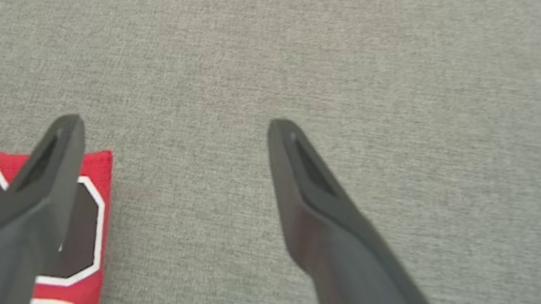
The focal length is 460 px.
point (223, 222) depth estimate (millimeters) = 197
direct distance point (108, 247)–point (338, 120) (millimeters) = 118
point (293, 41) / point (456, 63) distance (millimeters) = 81
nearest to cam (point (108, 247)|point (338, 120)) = point (108, 247)
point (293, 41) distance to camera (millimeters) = 248
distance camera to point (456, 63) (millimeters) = 255
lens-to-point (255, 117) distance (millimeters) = 221
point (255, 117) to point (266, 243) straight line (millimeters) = 58
